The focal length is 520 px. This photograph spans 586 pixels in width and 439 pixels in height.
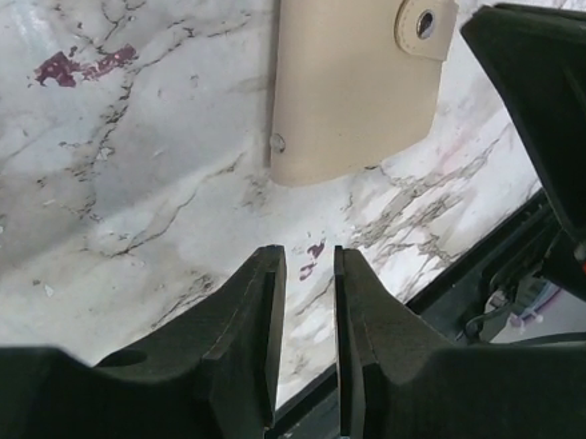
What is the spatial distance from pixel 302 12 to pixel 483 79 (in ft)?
0.470

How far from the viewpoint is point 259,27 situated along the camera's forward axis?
0.529ft

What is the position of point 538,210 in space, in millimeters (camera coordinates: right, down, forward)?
(191, -7, 392)

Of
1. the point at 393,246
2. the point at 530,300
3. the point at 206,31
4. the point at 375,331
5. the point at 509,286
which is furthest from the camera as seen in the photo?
the point at 530,300

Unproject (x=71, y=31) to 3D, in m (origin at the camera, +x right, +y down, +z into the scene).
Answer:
(-0.054, -0.046, 0.129)

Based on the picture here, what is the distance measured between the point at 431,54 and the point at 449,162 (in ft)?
0.320

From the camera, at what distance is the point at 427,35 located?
0.182 m

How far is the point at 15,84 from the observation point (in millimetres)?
127

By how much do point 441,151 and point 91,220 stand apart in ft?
0.583

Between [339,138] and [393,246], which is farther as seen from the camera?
[393,246]

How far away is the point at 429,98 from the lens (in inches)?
8.10

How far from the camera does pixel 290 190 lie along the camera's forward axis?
20.6 cm

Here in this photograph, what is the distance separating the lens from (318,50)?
16.0 cm

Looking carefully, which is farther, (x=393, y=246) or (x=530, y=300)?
(x=530, y=300)

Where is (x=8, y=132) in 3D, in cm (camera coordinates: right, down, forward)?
(-6.9, -2.1, 13.2)

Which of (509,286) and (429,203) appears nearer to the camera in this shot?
(429,203)

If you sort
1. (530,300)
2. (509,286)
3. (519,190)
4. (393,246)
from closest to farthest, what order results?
(393,246), (519,190), (509,286), (530,300)

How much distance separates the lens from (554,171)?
0.532 ft

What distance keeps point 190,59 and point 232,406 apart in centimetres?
10.2

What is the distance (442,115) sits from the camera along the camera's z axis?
0.251 metres

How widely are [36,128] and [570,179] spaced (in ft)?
0.512

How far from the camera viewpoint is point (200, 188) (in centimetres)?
17.8

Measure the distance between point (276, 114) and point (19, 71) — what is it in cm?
7.6
